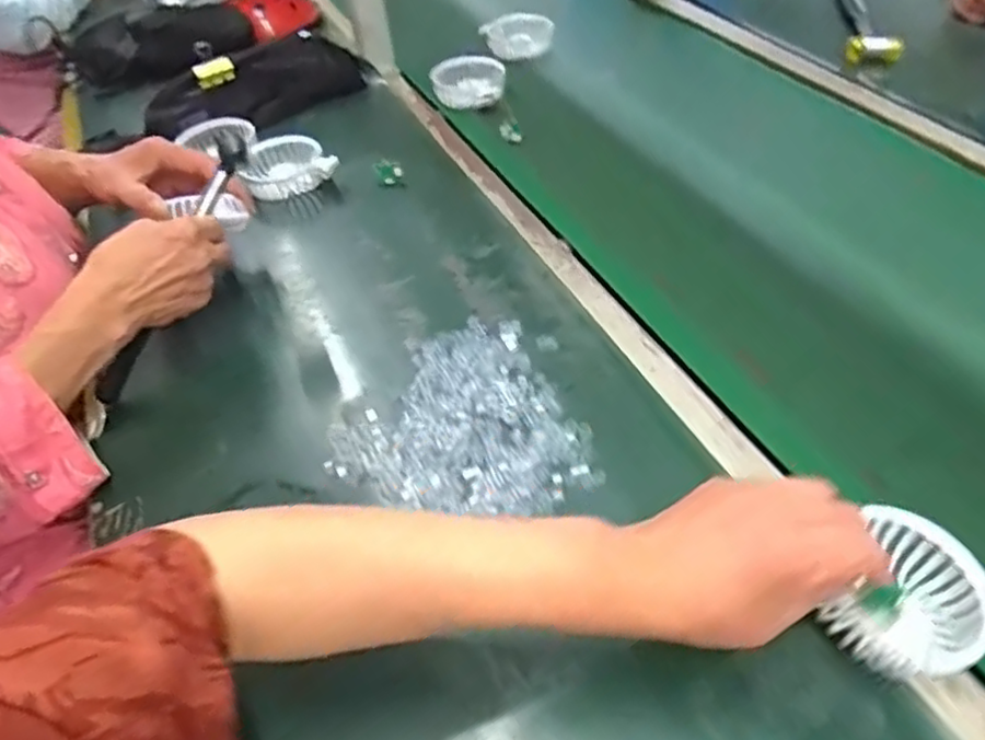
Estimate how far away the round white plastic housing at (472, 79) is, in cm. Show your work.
Edge pixels: (429, 78), (506, 78)
Actual size ≈ 9.6 cm
Size in the image = 506 − 429 = 77 px
Focal length ≈ 730 px
Distance from the camera = focal length × actual size / size in the image = 730 × 9.6 / 77 = 91.0 cm
